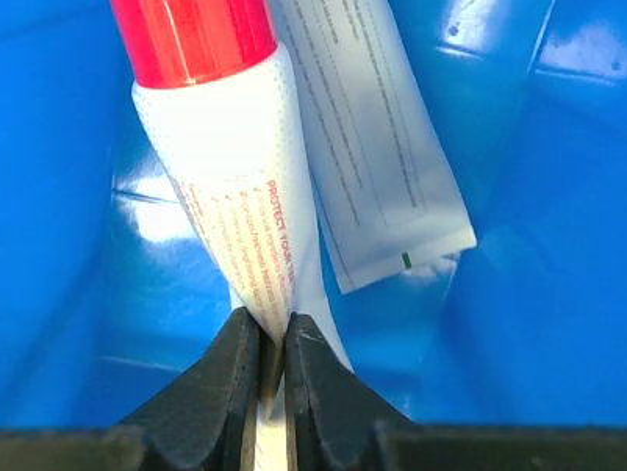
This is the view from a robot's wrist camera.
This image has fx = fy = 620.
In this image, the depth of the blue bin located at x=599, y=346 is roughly 142 mm.
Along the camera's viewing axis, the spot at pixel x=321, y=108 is 174 mm out.
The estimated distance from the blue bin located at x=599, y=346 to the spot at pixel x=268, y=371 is 76 mm.
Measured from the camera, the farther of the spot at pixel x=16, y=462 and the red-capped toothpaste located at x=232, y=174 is the red-capped toothpaste located at x=232, y=174.
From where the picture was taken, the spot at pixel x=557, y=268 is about 165 mm away.
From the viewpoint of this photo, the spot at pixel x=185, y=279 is 217 mm away.
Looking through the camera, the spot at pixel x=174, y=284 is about 217 mm away.
